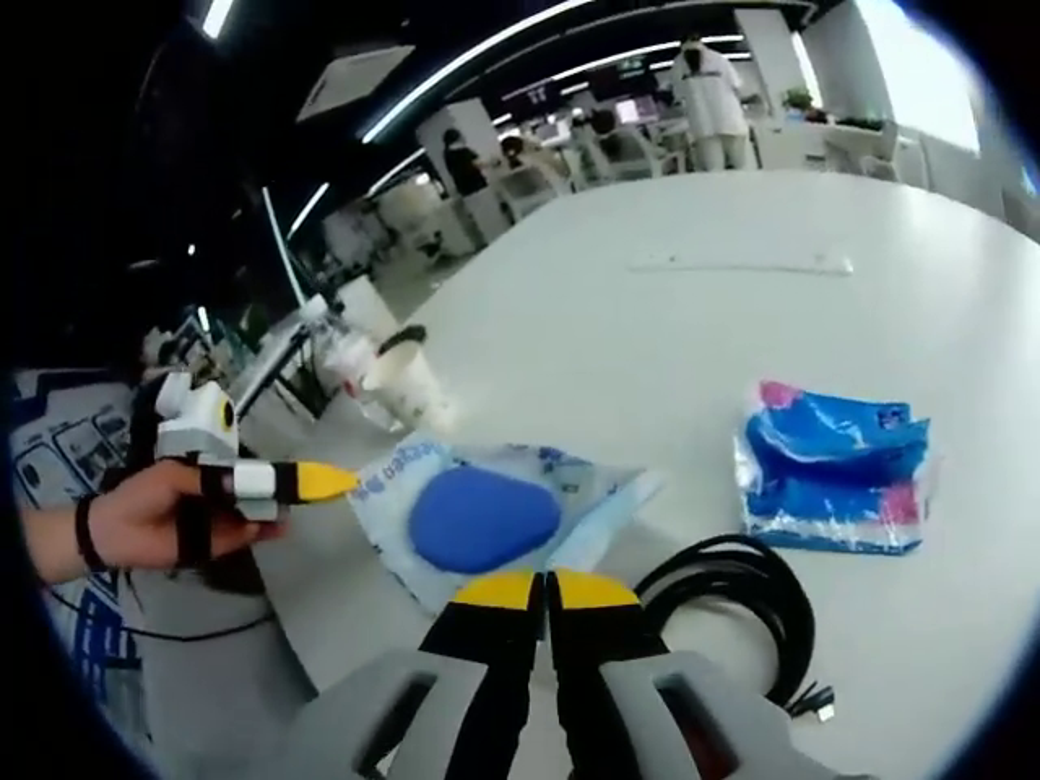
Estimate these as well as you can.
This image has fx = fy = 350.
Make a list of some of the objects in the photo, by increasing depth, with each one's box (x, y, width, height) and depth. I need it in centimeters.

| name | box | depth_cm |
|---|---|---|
| black coiled cable | [635, 535, 199, 182] | 13.7 |
| blue oval object | [410, 465, 151, 109] | 20.1 |
| white paper cup | [361, 341, 91, 90] | 28.9 |
| clear plastic bottle | [301, 296, 102, 136] | 30.9 |
| white chair | [588, 128, 98, 54] | 201.1 |
| white chair | [492, 159, 75, 64] | 234.0 |

